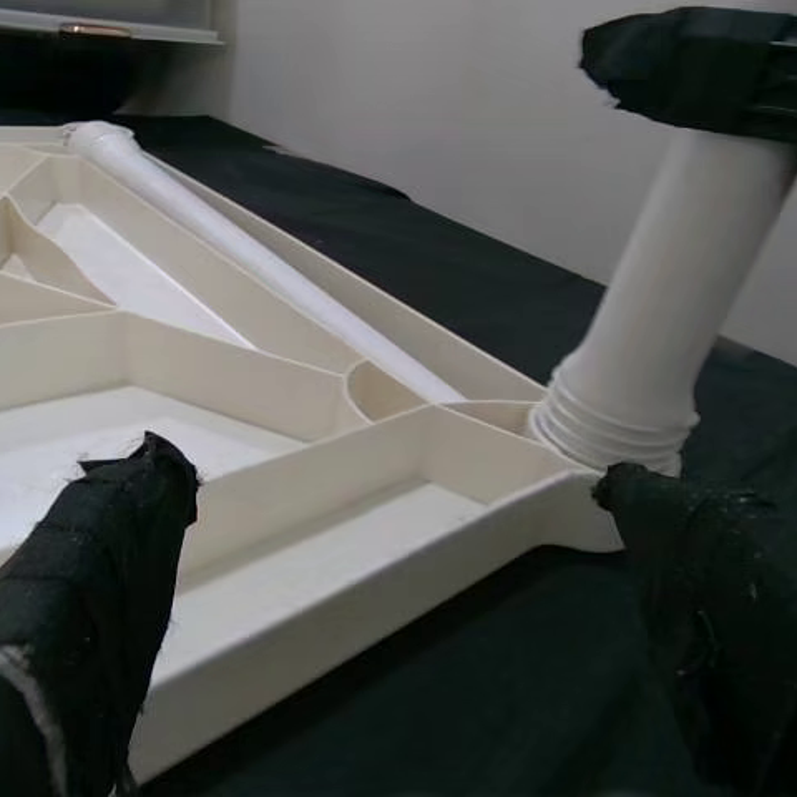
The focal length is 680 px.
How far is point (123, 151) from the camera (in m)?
0.445
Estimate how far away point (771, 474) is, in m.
0.369
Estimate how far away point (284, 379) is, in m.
0.271
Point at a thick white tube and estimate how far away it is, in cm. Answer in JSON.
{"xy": [678, 256], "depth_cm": 23.2}
